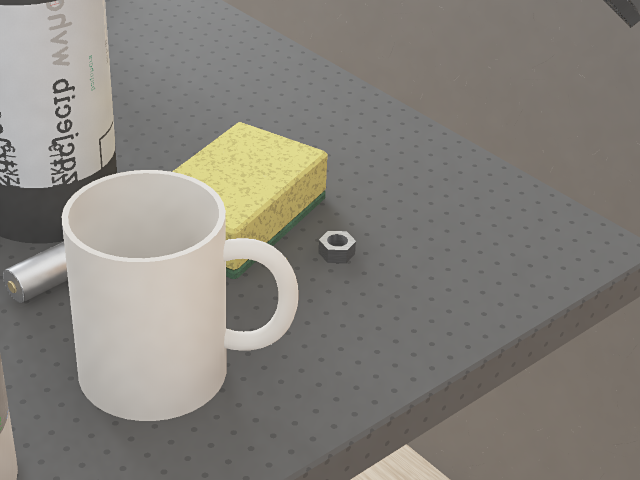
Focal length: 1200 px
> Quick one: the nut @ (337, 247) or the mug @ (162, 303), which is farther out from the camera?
nut
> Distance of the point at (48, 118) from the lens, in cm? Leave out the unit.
67.4
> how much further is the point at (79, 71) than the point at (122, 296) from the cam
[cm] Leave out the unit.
11.2
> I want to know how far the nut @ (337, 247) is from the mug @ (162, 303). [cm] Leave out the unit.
17.5
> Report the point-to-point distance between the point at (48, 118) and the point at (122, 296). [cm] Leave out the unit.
16.2
